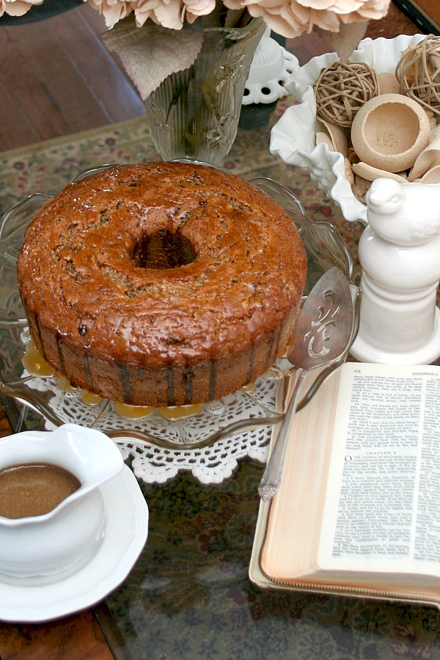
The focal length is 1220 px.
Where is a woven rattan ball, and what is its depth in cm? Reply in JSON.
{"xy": [344, 91], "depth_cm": 126.0}
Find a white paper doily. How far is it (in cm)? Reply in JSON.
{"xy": [178, 432], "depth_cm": 113.6}
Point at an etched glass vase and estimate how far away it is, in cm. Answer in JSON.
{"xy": [204, 97], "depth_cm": 123.4}
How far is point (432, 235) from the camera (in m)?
1.14
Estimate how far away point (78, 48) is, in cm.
152.8
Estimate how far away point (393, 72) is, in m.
1.33
